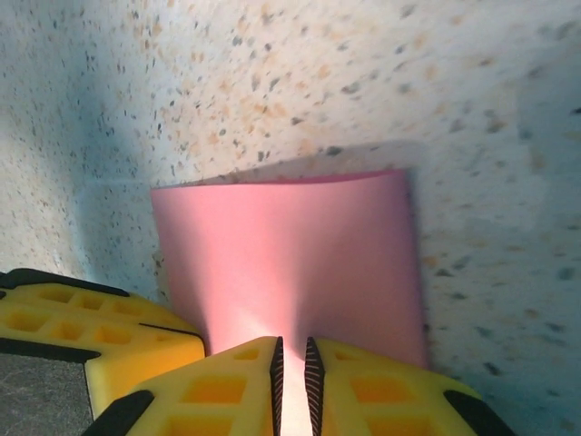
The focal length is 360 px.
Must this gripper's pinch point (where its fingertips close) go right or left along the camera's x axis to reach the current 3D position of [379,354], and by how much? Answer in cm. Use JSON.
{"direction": "right", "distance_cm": 1.8}

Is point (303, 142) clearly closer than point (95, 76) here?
Yes

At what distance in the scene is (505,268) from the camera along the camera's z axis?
6.1 cm

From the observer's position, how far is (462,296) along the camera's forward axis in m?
0.067

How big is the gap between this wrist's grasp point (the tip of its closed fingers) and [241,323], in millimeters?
22

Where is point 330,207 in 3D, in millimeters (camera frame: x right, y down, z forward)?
(8, -3, 77)

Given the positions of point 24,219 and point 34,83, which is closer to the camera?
point 34,83

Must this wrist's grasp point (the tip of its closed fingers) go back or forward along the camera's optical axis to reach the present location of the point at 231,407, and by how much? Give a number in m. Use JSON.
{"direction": "back", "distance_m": 0.035}

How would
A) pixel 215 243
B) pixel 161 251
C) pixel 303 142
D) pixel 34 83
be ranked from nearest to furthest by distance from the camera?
pixel 303 142 → pixel 215 243 → pixel 161 251 → pixel 34 83

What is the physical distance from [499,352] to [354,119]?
5.2 centimetres

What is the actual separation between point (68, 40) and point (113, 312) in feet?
0.348

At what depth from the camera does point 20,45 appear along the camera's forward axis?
6.55 inches

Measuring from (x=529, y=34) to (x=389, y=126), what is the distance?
2.5cm

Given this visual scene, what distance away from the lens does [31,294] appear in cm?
11.3

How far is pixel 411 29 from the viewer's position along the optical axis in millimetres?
62

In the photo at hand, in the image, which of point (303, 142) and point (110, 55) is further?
point (110, 55)

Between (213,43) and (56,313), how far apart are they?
9.1cm

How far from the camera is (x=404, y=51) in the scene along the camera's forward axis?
0.064 metres

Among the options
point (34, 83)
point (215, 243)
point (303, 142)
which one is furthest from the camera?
point (34, 83)

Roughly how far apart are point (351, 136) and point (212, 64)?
1.78 inches

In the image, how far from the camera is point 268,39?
81 mm

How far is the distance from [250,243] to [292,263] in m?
0.015

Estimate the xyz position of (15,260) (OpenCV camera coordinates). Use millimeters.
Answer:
(-202, 28, 257)

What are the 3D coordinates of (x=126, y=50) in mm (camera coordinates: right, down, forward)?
(-54, -56, 115)

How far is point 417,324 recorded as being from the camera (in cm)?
7.3

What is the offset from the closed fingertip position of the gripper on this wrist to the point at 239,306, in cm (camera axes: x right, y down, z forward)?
(-1.7, -0.9, 1.3)

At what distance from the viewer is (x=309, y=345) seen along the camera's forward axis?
86mm
